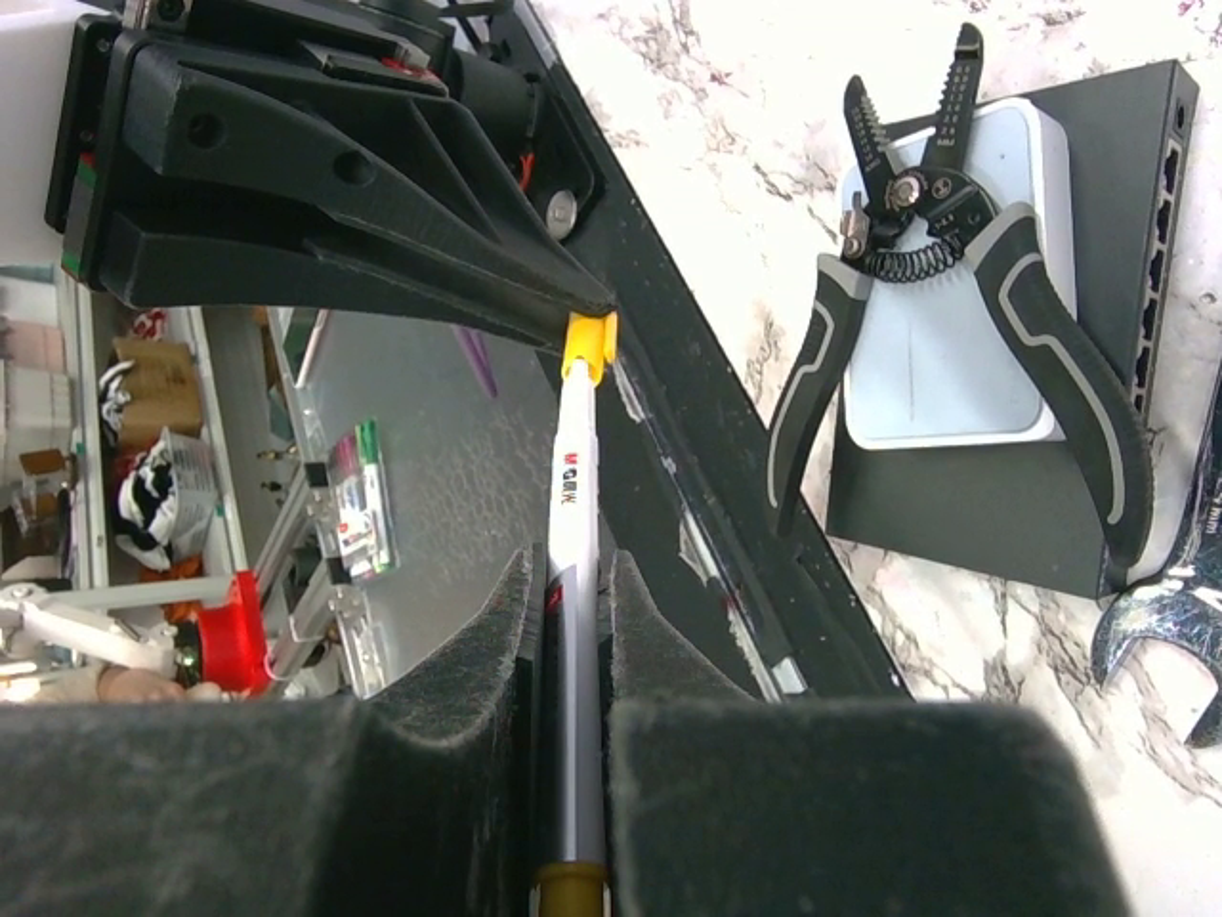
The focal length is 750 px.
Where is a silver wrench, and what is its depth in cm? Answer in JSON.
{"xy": [1173, 606], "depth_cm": 22.5}
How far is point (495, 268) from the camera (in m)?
0.203
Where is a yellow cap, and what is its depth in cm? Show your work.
Location: (592, 339)
Edges: (565, 342), (616, 350)
Span in the image = √((616 - 565)² + (350 - 342)²) = 52 px
Physical span ≈ 1.5 cm
Distance = focal length × physical span / span in the image = 750 × 1.5 / 52 = 21.6 cm
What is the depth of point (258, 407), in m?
2.426
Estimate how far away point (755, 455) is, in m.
0.363
